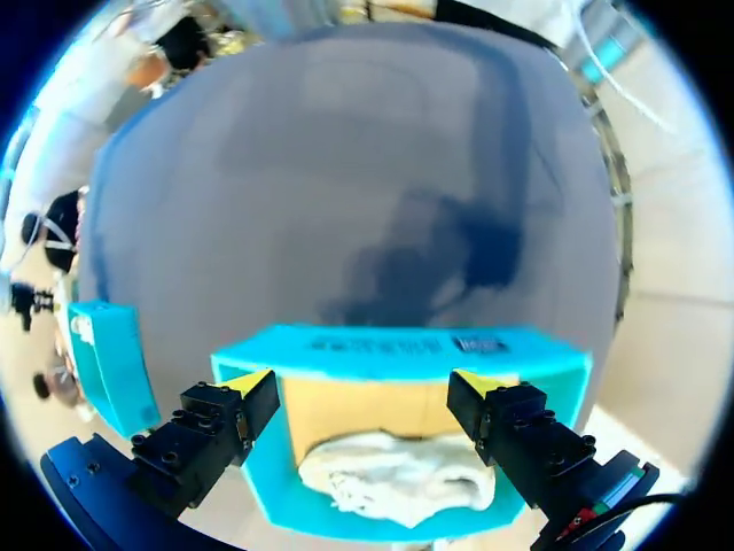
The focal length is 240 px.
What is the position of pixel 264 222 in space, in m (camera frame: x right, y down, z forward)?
(-0.145, -0.085, 0.324)

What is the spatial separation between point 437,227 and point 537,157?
0.220 meters

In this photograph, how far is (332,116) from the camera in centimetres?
30.9

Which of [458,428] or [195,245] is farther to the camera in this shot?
[195,245]

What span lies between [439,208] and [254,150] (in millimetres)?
303

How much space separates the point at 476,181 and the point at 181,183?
516mm

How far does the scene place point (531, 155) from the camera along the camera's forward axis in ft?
0.905

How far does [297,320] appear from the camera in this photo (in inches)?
12.74

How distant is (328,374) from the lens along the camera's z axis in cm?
17.4

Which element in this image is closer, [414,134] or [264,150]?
[414,134]

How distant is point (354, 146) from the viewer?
307 mm

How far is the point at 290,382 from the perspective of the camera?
1.061 ft

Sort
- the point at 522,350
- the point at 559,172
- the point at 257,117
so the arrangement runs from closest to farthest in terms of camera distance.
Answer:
the point at 522,350, the point at 559,172, the point at 257,117

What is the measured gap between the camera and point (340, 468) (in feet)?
0.854

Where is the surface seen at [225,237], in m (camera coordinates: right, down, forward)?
(-0.219, -0.069, 0.333)

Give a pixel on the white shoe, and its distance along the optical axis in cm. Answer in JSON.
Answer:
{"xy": [396, 483], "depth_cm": 21.9}

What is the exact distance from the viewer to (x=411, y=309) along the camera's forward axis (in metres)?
0.306

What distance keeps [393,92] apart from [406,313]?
34.0 cm
